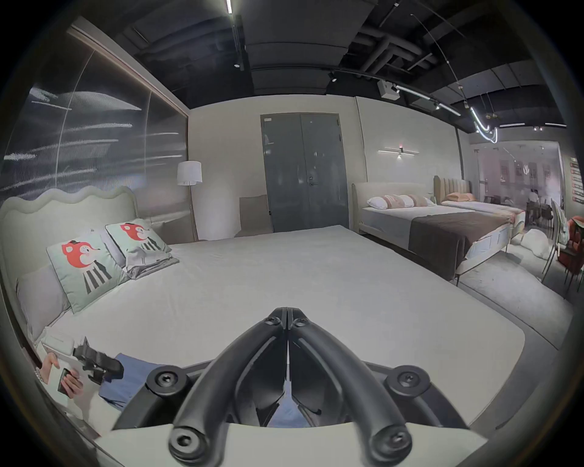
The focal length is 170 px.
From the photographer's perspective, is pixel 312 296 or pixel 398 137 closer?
pixel 312 296

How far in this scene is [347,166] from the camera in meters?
2.91

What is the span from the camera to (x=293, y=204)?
2.98 m

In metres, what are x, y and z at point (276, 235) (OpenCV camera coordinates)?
(-0.126, 0.008, 1.345)

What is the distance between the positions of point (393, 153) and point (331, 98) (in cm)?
164.5

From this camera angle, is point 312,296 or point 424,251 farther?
point 424,251

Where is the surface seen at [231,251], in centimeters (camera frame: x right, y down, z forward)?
(-37.9, 10.8, 102.8)

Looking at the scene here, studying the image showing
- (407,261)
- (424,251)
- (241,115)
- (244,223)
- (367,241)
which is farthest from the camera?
(241,115)

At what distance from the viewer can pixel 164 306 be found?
1.487 feet

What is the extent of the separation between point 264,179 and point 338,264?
245.1cm

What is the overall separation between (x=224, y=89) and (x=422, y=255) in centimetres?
406.1

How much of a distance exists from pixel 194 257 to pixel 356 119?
3.48m

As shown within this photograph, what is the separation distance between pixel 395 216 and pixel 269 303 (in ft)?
6.57

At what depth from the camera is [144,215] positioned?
1.45 meters

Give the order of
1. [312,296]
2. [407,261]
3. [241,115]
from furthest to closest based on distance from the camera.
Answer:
1. [241,115]
2. [407,261]
3. [312,296]

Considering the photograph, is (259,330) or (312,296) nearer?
(259,330)

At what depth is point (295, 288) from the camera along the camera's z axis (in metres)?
0.56

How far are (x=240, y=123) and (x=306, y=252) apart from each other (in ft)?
9.27

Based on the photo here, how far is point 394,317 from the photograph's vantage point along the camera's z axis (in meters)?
0.35

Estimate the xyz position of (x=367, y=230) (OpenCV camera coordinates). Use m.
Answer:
(1.240, -0.068, 2.682)

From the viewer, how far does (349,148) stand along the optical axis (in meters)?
2.84

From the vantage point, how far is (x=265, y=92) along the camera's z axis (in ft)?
7.85

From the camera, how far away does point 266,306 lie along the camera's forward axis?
467 mm
